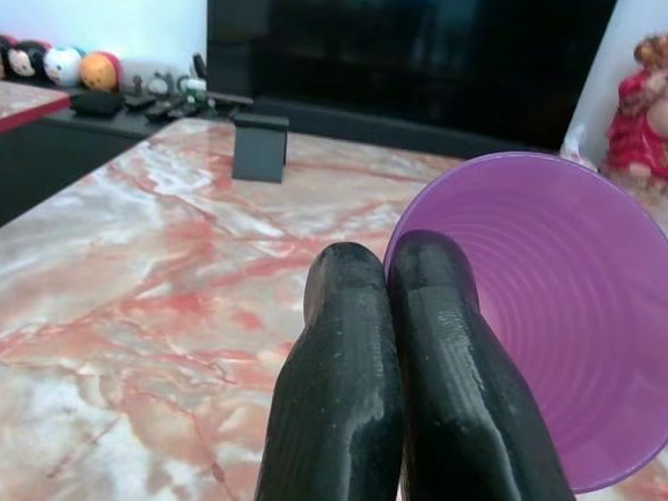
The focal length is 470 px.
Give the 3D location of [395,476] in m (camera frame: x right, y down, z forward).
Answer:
(0.008, 0.029, 0.060)

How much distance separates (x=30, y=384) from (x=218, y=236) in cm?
22.0

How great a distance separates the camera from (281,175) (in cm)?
61.8

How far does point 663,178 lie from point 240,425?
55.96 inches

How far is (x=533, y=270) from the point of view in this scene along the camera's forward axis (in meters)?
0.138

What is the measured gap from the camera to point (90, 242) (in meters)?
0.438

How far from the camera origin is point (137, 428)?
0.896 feet

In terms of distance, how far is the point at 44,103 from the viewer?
2.597 ft

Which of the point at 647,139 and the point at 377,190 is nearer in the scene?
the point at 377,190

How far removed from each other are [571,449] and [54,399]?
28.6cm

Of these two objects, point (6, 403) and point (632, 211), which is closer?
point (632, 211)

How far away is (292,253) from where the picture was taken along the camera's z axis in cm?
46.6

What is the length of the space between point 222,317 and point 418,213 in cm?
28.5

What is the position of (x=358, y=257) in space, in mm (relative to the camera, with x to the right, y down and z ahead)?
(5, 1, 95)

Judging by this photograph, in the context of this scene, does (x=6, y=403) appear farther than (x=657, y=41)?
No

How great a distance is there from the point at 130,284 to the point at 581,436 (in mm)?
362

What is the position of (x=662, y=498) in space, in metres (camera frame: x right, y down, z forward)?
(0.195, 0.147, 0.273)

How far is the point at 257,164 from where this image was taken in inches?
24.13

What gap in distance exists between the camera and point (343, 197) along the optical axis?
60.6 cm

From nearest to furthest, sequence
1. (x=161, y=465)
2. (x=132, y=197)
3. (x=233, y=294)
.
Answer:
(x=161, y=465), (x=233, y=294), (x=132, y=197)

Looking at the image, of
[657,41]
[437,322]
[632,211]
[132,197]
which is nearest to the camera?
[437,322]

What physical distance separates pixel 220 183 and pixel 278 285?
0.231m

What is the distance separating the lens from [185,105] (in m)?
1.362
